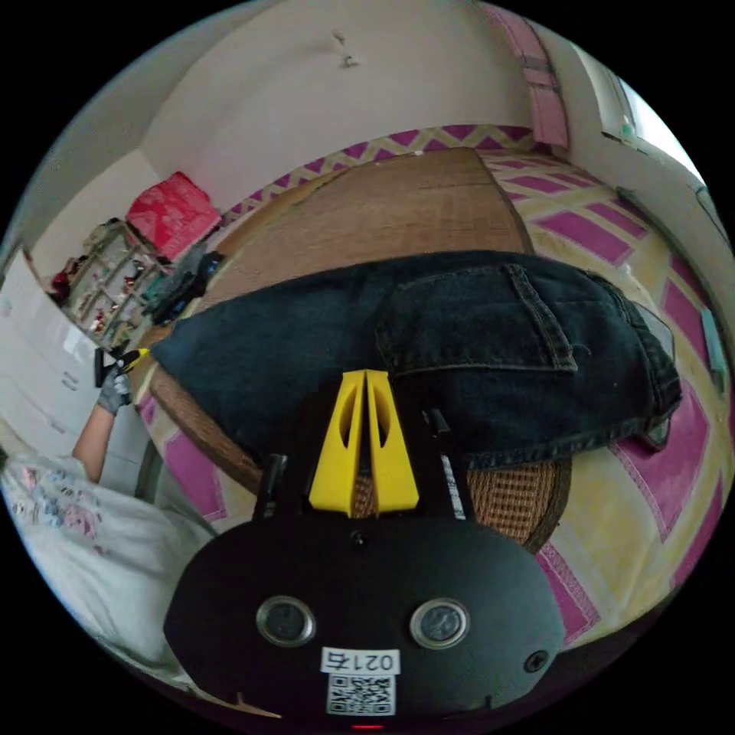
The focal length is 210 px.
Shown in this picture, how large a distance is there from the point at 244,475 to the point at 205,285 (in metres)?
0.97

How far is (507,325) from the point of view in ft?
0.70

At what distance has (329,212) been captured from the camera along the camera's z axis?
2.447ft

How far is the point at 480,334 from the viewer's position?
0.22 metres

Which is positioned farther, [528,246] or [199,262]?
[199,262]

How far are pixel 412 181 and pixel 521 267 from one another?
2.661ft

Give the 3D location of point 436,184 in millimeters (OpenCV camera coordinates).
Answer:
(253, -726, 619)

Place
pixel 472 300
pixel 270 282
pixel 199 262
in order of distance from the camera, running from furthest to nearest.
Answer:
1. pixel 199 262
2. pixel 270 282
3. pixel 472 300

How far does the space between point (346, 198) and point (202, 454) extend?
1.08 meters

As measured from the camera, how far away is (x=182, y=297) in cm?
77.3

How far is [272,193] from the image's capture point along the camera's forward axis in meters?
2.07

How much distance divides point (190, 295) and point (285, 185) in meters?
2.29

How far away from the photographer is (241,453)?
291 mm

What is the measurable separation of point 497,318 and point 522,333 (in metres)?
0.03

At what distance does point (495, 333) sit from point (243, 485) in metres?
0.40

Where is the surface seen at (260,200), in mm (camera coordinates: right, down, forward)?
(-1508, -2373, 2188)

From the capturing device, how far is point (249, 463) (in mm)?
277

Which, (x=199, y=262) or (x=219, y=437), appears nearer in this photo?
(x=219, y=437)

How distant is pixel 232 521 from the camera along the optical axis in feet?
0.82

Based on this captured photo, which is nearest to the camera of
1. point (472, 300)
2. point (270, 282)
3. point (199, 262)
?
point (472, 300)

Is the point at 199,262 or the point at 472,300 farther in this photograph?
the point at 199,262

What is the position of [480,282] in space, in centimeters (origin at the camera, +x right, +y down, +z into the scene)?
(15.1, -12.5, 25.9)

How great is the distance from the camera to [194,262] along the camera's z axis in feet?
2.49
